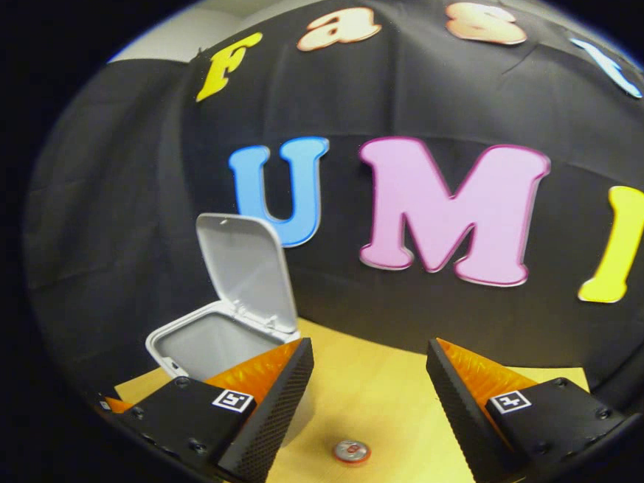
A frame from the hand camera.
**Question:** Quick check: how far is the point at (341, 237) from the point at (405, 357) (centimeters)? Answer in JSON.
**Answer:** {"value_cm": 44.7}

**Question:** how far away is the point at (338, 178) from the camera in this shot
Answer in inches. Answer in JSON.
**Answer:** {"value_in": 19.4}

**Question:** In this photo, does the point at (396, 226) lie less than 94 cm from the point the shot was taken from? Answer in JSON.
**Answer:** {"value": true}

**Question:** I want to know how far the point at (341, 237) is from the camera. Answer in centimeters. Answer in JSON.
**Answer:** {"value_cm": 53.4}

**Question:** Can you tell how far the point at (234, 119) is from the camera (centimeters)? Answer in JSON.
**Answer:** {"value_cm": 52.7}

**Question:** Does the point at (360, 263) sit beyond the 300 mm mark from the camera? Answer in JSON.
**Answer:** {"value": true}

